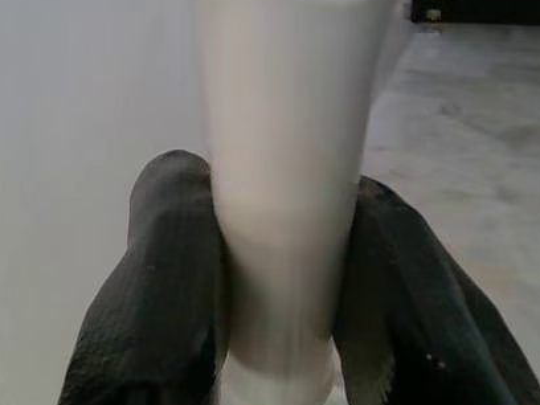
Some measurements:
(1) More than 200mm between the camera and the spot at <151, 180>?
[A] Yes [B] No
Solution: B
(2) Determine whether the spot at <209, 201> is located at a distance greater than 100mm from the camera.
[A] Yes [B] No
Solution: B
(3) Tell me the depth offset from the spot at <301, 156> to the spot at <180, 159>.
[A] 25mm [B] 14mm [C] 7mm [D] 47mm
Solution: A
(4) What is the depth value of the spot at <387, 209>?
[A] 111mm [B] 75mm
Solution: B
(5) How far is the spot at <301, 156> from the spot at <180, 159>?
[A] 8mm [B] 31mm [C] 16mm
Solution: B
